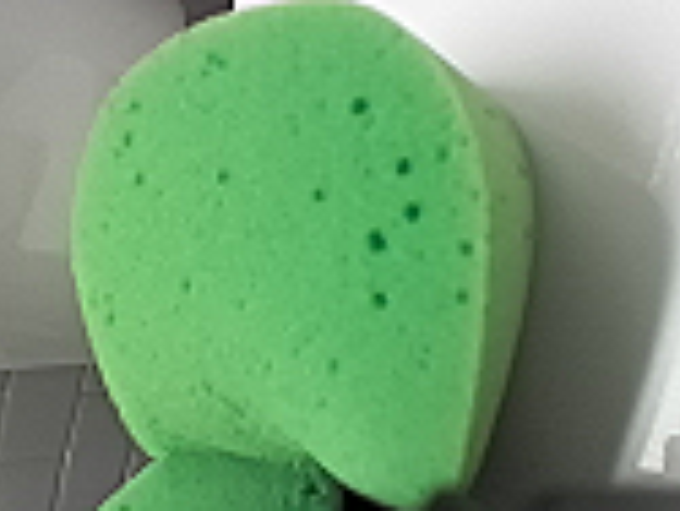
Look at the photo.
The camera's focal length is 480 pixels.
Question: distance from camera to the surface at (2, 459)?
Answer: 51.1cm

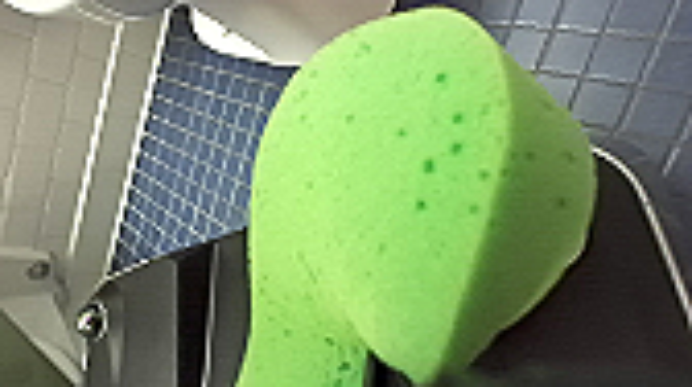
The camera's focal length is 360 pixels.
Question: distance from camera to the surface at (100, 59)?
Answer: 86.7cm

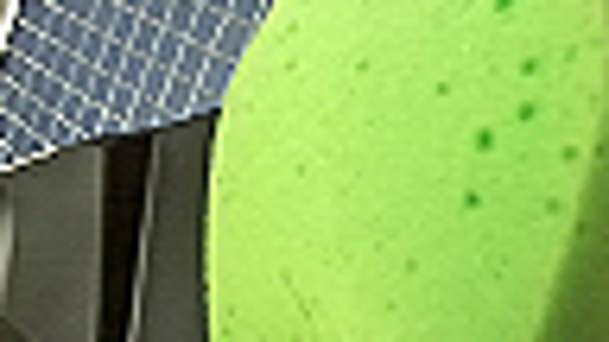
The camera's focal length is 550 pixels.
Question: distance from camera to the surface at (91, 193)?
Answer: 46.4cm

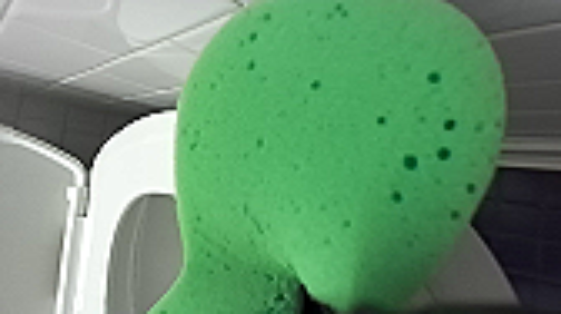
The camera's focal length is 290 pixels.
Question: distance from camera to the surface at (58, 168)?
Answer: 41.4cm

